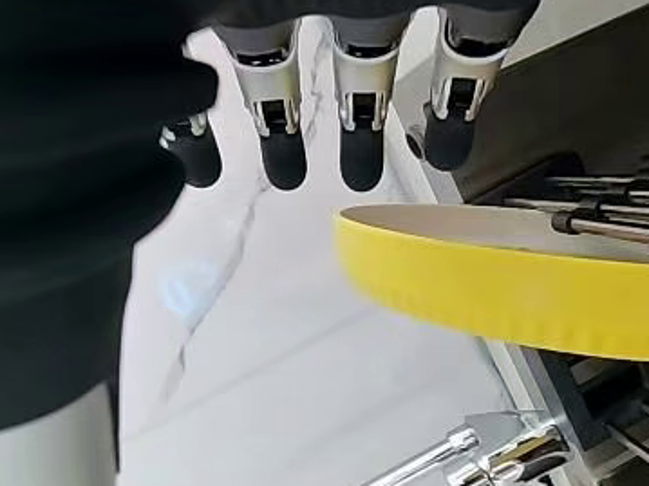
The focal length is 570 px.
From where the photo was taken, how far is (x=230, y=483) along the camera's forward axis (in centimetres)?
54.3

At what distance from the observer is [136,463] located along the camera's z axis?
529mm

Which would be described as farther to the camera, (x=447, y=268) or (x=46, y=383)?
(x=447, y=268)

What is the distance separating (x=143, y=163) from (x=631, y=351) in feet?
0.504

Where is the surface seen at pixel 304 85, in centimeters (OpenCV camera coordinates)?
(-1.8, -14.0, 51.2)

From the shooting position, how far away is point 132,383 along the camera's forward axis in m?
0.541

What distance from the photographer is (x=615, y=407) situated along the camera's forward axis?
43.3 cm

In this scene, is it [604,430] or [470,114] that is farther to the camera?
[604,430]

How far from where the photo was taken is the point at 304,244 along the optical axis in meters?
0.552

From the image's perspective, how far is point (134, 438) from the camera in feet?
1.758

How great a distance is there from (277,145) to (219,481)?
17.55 inches

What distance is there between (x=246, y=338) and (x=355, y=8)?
49.7 cm

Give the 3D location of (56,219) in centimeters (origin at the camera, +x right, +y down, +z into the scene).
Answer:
(-2.5, -0.2, 5.4)

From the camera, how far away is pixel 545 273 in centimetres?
16.9

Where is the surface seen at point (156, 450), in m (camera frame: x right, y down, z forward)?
(-0.156, 0.193, 0.534)

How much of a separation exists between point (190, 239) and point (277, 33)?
0.422 m

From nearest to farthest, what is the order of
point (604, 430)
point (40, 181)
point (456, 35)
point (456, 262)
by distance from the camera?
point (40, 181), point (456, 35), point (456, 262), point (604, 430)

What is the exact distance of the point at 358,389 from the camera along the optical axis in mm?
581

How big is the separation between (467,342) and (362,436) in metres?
0.144

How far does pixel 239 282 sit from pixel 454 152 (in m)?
0.410

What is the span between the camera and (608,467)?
1.399 ft

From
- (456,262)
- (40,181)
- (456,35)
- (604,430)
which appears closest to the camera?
(40,181)

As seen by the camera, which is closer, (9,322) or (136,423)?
(9,322)
